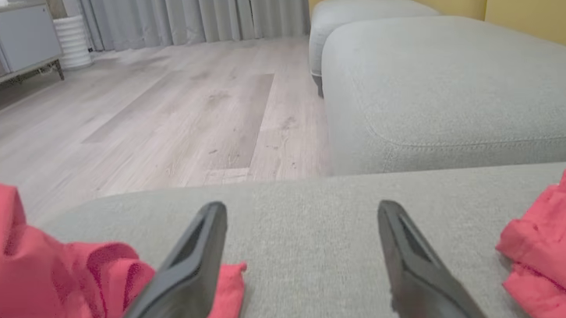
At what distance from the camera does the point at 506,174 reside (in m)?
0.340

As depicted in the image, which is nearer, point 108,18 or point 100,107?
point 100,107

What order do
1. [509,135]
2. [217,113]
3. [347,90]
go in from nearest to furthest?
[509,135]
[347,90]
[217,113]

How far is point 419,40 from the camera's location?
3.172ft

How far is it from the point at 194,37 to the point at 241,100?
6.581 ft

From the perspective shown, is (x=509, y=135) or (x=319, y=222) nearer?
(x=319, y=222)

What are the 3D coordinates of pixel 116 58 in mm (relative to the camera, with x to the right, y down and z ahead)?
(-1380, -831, 3277)

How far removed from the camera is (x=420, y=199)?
0.315 m

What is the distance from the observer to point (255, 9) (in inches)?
137.63

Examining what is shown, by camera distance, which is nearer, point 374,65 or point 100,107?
point 374,65

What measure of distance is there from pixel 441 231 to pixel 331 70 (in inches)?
34.56

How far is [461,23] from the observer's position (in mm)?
1197

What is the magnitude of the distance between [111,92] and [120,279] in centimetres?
230.8

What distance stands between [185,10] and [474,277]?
370.9 cm

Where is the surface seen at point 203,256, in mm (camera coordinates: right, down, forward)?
(-17, 22, 83)

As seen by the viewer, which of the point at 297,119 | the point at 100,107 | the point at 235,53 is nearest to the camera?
the point at 297,119

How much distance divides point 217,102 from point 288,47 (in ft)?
4.301

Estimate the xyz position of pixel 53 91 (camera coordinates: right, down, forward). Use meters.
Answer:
(-1.413, -0.414, 2.420)

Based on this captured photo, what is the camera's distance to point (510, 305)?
198 millimetres

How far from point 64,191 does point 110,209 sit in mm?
996

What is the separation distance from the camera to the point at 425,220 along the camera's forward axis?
28.4cm

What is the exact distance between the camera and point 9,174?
1388mm

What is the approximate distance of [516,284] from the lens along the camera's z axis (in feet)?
0.631
